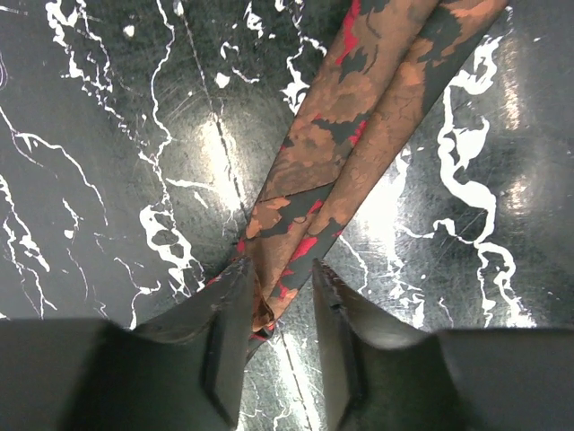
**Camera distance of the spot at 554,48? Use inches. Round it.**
6 inches.

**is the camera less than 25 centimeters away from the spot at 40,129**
Yes.

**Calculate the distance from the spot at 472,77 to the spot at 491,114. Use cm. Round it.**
2 centimeters.

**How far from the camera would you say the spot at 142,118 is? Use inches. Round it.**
7 inches.

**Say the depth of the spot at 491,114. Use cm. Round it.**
16 centimeters.

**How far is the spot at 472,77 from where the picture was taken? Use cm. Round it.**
16 centimeters.

